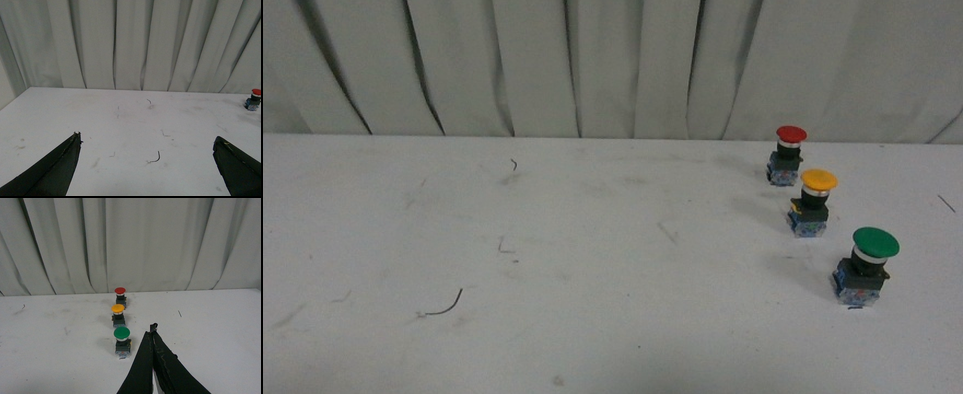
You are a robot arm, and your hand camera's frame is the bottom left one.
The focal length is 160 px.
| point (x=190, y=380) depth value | 6cm. |
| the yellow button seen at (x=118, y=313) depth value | 46cm. |
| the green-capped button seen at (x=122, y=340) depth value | 37cm. |
